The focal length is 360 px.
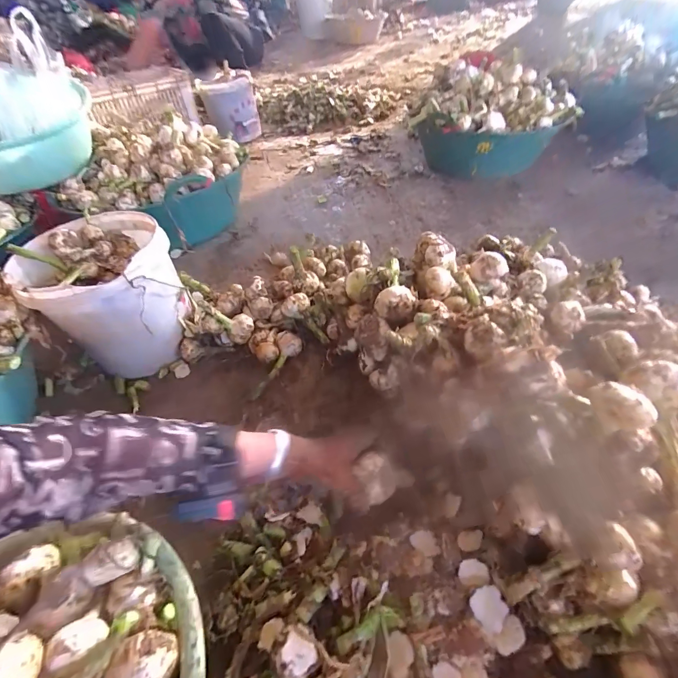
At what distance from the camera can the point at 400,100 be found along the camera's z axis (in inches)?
71.35

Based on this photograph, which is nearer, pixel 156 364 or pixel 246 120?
pixel 156 364

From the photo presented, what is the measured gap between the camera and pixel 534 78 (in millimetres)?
1149

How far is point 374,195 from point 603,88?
89.5 cm

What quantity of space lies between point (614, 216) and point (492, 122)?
1.433ft

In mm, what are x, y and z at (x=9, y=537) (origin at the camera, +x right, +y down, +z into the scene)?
(-370, 223, 422)

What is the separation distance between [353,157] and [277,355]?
3.565ft

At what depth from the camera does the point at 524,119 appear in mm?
1054

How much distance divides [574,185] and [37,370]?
4.789 ft

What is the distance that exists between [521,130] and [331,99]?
42.19 inches

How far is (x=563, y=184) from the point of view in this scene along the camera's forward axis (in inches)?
42.50

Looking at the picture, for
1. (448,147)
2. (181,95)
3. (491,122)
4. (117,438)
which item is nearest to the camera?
(117,438)

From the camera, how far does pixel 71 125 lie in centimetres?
85.1

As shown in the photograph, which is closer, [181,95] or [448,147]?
[448,147]

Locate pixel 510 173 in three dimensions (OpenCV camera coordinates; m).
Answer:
(0.537, -0.517, 1.125)

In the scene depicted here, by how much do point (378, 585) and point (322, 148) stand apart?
1559 mm

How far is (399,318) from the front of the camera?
56.8 cm

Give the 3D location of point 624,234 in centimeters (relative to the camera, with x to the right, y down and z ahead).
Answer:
(73.9, -26.9, 91.6)

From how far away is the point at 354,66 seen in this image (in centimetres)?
229.0

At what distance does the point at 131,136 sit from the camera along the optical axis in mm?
943

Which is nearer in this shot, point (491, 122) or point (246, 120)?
point (491, 122)

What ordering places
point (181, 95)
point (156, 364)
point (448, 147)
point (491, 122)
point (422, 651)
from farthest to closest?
point (181, 95), point (448, 147), point (491, 122), point (156, 364), point (422, 651)

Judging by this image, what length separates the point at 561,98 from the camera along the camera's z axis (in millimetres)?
1117
